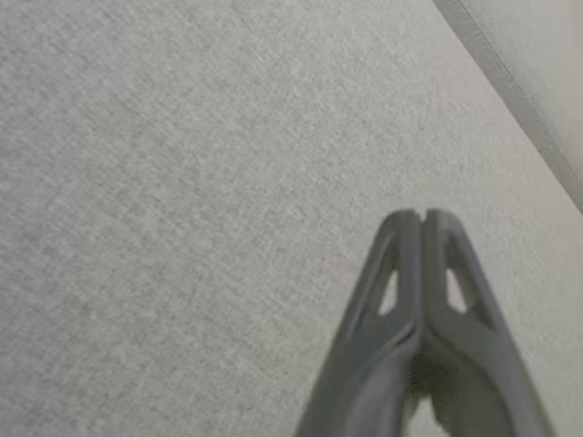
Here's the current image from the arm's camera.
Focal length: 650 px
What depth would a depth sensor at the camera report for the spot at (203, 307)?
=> 19.6 centimeters
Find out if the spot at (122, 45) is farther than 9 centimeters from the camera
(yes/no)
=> Yes
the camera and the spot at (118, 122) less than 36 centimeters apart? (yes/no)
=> Yes
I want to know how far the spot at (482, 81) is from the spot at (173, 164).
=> 31.6 centimeters
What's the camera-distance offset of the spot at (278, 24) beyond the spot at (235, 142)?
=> 4.0 centimeters
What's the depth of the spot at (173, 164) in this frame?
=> 20.3 centimeters
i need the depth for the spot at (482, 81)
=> 45.4 centimeters
